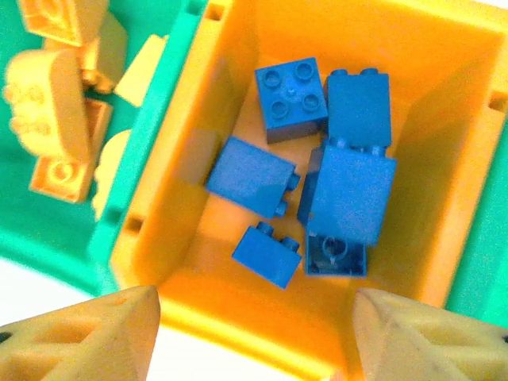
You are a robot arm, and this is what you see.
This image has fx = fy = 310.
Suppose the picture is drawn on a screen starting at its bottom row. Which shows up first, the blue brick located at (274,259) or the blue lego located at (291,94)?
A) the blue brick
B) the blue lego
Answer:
A
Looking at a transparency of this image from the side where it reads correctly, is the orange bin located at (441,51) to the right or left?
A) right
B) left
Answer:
A
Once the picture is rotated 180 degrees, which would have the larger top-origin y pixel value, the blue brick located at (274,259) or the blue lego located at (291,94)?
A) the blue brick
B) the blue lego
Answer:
B
